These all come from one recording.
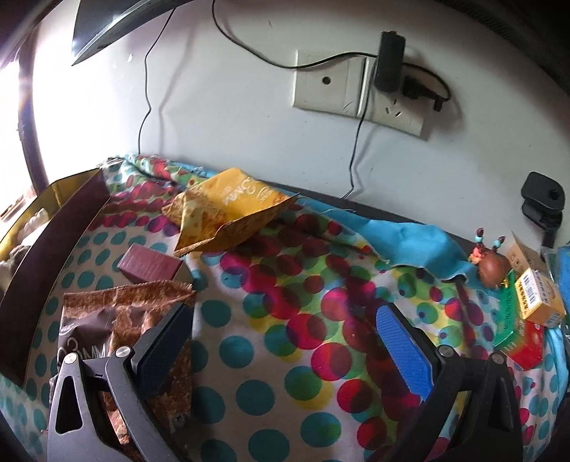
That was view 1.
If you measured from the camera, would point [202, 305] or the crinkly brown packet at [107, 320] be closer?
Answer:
the crinkly brown packet at [107, 320]
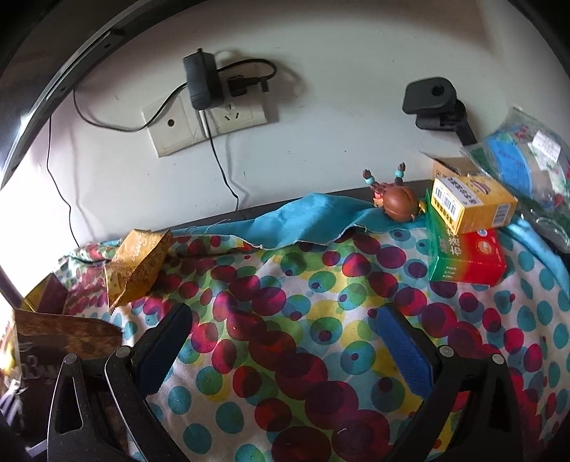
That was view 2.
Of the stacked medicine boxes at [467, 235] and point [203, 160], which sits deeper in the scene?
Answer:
point [203, 160]
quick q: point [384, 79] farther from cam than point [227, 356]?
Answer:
yes
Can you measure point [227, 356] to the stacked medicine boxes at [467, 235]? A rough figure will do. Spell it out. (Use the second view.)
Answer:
twenty-three centimetres
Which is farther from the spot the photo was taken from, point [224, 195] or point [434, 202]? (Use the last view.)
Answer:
point [224, 195]
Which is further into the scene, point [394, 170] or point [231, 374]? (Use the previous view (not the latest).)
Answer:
point [394, 170]
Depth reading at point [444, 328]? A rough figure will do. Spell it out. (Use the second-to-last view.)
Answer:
fourteen centimetres
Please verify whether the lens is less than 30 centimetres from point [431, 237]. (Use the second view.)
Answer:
yes
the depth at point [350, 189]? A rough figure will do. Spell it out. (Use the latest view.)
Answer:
thirty-two centimetres
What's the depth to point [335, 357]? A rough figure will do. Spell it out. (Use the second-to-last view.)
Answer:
thirteen centimetres
